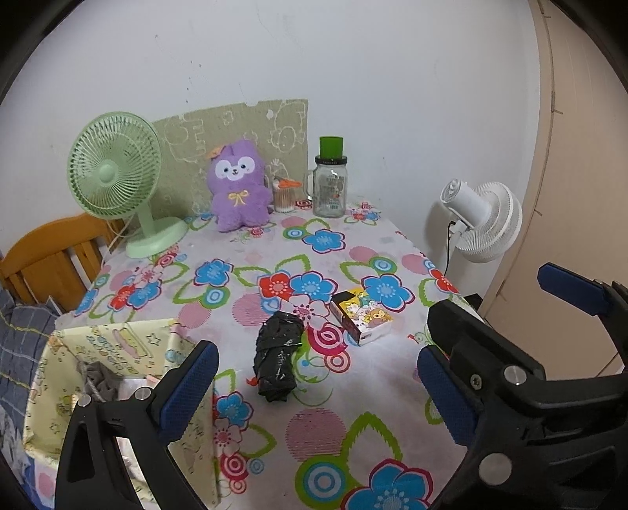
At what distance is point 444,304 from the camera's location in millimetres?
81

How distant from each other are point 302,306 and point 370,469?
0.739ft

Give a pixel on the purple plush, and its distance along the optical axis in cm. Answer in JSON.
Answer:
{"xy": [240, 188], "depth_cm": 47.8}

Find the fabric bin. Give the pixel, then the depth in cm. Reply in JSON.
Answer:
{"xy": [118, 345], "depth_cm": 17.4}

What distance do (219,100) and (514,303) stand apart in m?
1.52

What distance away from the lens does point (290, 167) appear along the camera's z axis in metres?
0.60

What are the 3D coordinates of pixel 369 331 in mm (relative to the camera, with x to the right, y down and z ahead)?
(61, 66, 266)

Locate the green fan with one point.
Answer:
(118, 177)

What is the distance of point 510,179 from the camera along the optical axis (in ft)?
2.52

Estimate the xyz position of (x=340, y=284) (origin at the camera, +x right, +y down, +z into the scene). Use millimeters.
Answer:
(38, 15, 368)

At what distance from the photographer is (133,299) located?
1.090ft

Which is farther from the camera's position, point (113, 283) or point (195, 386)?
point (113, 283)

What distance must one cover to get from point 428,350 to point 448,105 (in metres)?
0.83

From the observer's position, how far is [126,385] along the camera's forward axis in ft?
0.64

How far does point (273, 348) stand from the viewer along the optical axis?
241mm

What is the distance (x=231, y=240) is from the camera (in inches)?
18.81

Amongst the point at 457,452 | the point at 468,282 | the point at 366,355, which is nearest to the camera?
the point at 457,452

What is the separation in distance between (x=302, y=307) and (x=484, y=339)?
281mm

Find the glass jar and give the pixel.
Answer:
(330, 188)

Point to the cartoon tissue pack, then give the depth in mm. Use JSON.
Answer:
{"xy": [361, 316], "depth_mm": 287}

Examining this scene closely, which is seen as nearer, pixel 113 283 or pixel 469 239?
pixel 113 283

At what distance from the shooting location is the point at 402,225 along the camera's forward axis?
79.5cm

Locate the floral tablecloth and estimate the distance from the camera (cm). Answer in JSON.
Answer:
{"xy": [322, 432], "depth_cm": 19.5}
